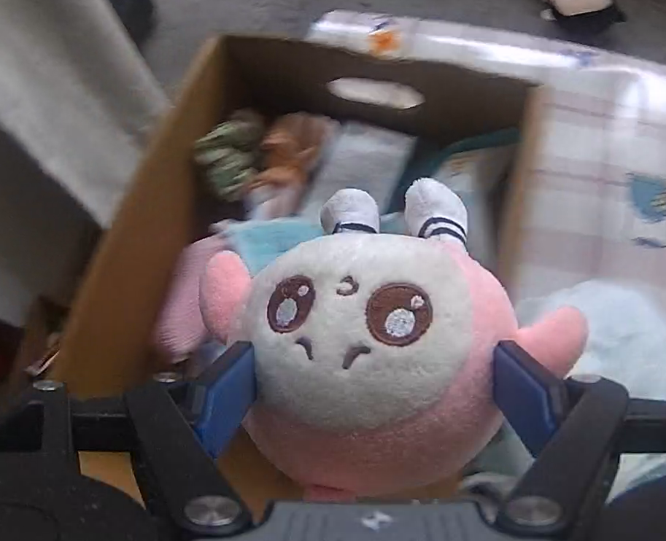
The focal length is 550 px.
the cardboard box seen at 136,239 distance to camera ... 40.5 cm
nearer of the pink plush toy seen at 362,348 and the point at 246,168 ... The pink plush toy seen at 362,348
dist the cardboard box seen at 136,239 to the pink plush toy seen at 362,348 ... 31.7 cm
the point at 269,348 distance to camera ... 14.1 cm
depth of the point at 403,136 ... 48.0 cm
excess range of the point at 560,26 relative to the point at 659,264 ... 58.0 cm
